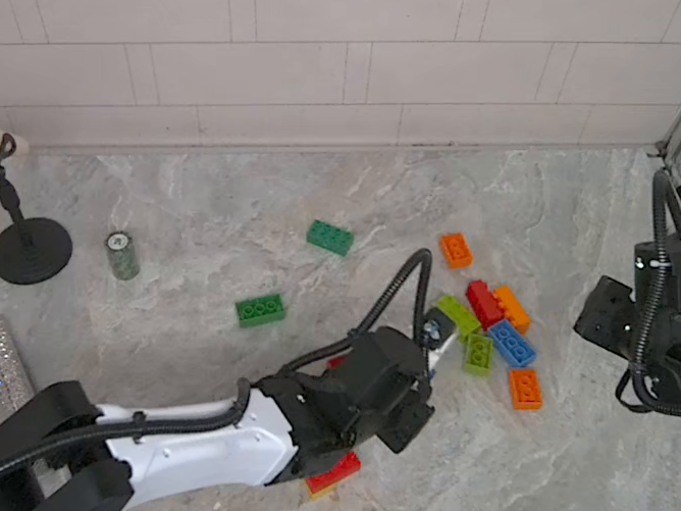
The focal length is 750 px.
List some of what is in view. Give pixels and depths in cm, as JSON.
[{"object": "red lego brick", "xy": [490, 312], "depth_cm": 98.8}, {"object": "green camouflage can", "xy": [120, 246], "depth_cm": 100.8}, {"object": "dark green lego brick", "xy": [320, 234], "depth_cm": 108.7}, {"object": "small orange lego brick", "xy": [457, 255], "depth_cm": 106.3}, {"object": "black microphone stand", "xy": [34, 252], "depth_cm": 106.6}]
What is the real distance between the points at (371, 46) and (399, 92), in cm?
9.3
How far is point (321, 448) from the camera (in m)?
0.62
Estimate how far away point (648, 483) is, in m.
0.88
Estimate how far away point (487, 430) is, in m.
0.92
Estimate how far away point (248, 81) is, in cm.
114.6
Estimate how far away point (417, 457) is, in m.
0.89
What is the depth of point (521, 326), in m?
0.98
